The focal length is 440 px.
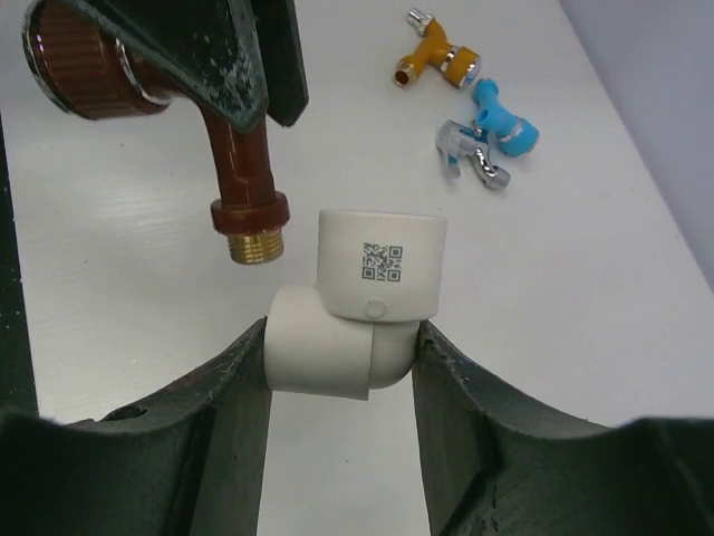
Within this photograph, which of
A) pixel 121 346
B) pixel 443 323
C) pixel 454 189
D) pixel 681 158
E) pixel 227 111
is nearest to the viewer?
pixel 227 111

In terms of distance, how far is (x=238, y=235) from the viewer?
14.5 cm

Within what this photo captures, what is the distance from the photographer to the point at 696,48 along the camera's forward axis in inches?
20.33

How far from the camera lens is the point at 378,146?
437 millimetres

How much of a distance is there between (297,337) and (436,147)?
1.275 feet

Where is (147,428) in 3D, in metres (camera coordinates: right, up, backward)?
(-0.030, -0.022, -0.062)

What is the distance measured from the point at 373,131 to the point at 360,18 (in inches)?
6.09

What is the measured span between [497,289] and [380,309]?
338 millimetres

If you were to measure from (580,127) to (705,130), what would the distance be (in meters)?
0.139

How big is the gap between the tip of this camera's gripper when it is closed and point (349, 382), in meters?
0.031

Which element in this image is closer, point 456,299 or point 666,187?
point 456,299

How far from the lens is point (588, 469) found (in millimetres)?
44

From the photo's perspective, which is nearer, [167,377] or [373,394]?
[167,377]

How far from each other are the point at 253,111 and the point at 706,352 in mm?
592

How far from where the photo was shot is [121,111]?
14.2cm

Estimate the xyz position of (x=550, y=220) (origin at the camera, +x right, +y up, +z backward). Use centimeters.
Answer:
(21.6, 5.7, -48.5)

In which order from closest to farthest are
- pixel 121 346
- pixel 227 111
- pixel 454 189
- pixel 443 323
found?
pixel 227 111 → pixel 121 346 → pixel 443 323 → pixel 454 189

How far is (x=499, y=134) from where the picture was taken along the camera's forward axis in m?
0.464

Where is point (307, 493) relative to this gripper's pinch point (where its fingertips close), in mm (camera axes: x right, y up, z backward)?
(-32, -137, -160)

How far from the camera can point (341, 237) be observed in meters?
0.118

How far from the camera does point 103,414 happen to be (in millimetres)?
284

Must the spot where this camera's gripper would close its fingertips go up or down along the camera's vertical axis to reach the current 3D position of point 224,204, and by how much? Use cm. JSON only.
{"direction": "up", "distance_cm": 4.2}

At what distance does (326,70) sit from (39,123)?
260 millimetres

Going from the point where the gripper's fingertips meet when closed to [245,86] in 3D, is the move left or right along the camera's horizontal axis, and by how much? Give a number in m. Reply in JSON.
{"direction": "left", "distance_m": 0.026}

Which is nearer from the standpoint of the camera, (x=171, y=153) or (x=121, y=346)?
(x=121, y=346)

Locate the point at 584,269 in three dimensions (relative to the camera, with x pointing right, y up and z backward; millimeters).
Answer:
(250, 2, -478)

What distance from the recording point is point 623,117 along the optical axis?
0.607 meters
